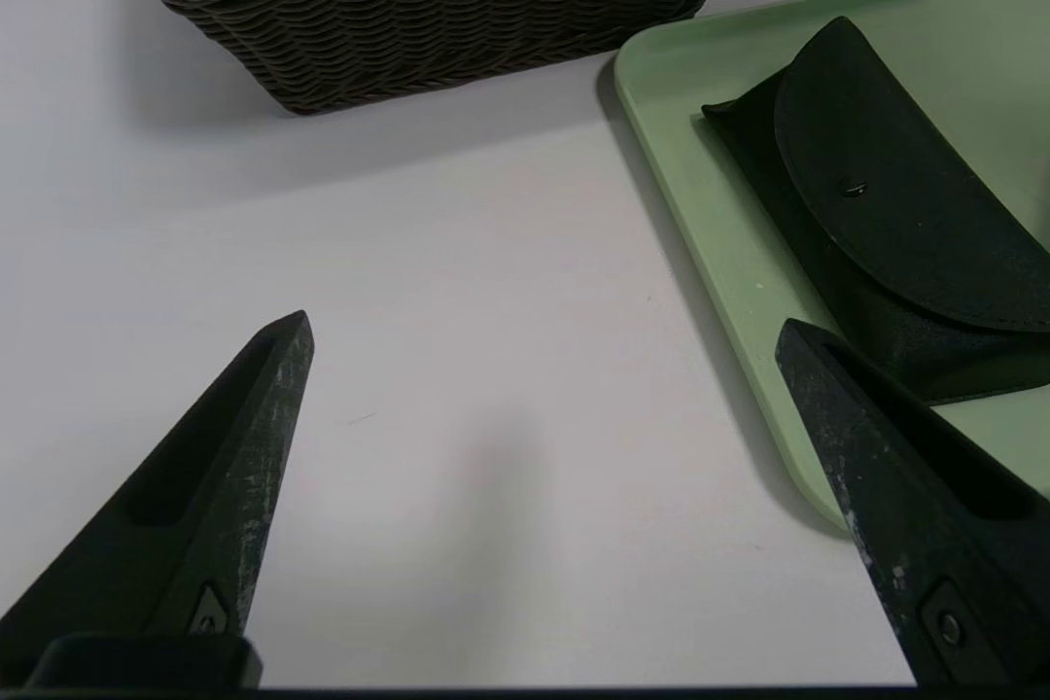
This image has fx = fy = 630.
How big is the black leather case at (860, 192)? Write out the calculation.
Real size ≈ 16.3 cm
Edge pixels: (763, 81), (1029, 387)
Size in pixels = √((1029 - 763)² + (387 - 81)²) = 405 px
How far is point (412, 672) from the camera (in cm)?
20.4
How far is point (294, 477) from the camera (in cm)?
23.7
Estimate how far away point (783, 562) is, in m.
0.21
